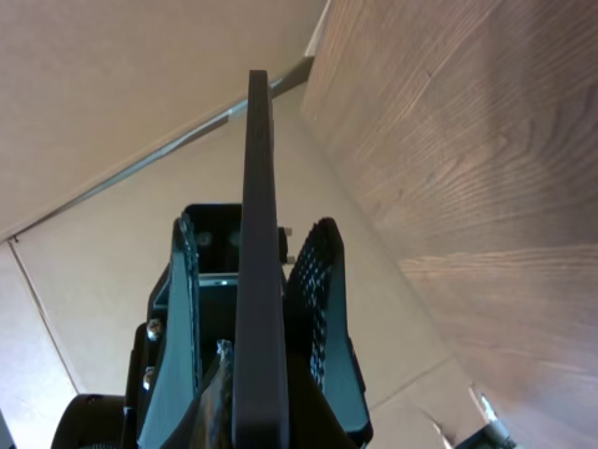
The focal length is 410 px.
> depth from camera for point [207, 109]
Maybe 68.9 cm.
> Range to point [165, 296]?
Looks like 15.1 cm.
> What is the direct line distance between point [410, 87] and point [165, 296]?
Roughly 40.6 cm in a straight line.
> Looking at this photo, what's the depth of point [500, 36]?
32.9 cm, roughly.
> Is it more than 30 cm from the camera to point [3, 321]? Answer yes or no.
Yes.
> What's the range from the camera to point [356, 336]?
Roughly 84.6 cm from the viewpoint.
